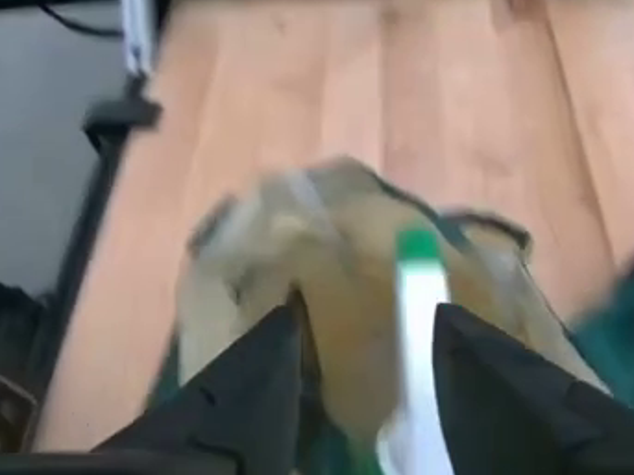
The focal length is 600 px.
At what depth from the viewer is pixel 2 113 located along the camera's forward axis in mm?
1727

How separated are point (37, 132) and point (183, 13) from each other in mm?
1287

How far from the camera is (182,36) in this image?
53.6cm

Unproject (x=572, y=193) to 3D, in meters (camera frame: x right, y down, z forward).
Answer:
(0.166, -0.029, 0.391)

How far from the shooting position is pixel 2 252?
4.696 ft

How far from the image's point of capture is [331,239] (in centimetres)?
25.6

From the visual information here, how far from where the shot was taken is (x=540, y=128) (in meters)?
0.425

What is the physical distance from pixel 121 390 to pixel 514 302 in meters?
0.245

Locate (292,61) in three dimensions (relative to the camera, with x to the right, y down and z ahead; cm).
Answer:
(-2.0, -14.7, 49.8)

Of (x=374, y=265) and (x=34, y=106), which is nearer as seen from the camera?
(x=374, y=265)

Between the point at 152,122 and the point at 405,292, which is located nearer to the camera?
the point at 405,292

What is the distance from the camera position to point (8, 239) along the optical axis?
1452 mm

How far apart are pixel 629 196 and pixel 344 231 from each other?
0.232m

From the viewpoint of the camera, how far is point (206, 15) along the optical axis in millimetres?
550

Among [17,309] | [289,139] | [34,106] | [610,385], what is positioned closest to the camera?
[610,385]

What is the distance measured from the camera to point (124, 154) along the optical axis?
1.510 feet

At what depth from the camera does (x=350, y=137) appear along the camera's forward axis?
0.441 metres

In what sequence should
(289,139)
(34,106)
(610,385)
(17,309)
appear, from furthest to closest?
(34,106) > (289,139) > (17,309) > (610,385)

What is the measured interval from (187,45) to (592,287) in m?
0.384

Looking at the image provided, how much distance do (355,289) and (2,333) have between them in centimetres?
20.9

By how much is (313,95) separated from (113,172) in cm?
16.4

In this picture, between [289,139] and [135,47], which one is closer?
[289,139]

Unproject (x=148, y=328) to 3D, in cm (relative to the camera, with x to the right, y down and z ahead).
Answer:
(-10.4, 5.6, 37.0)
